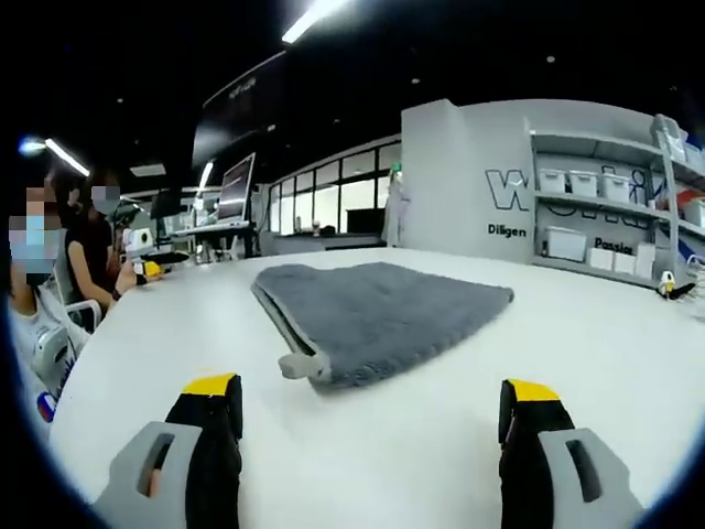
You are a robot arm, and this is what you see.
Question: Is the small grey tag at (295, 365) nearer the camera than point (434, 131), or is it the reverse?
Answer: small grey tag at (295, 365)

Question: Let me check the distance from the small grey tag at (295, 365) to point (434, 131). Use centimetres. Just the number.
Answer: 312.4

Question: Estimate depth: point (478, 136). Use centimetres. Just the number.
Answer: 219.9

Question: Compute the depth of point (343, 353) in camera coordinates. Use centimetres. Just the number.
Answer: 15.5

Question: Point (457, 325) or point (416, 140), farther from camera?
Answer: point (416, 140)

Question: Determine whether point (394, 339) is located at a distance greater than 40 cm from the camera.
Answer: nope

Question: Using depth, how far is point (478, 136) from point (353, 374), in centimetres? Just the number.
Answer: 302.0

